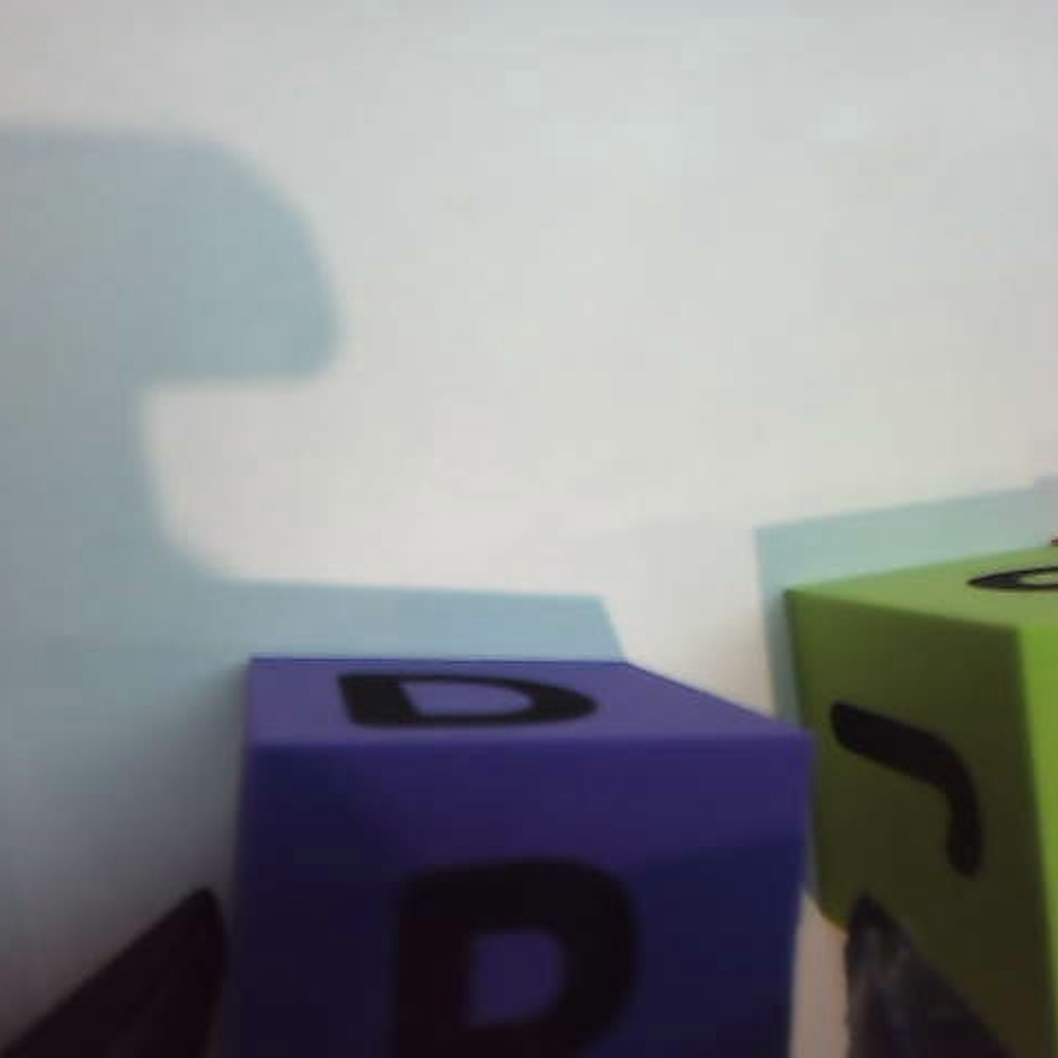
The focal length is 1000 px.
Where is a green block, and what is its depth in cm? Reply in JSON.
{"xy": [1030, 732], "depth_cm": 10.3}
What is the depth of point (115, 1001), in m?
0.078
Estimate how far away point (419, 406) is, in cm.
13.1
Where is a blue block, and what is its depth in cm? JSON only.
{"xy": [505, 858], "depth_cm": 8.4}
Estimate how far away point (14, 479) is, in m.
0.117
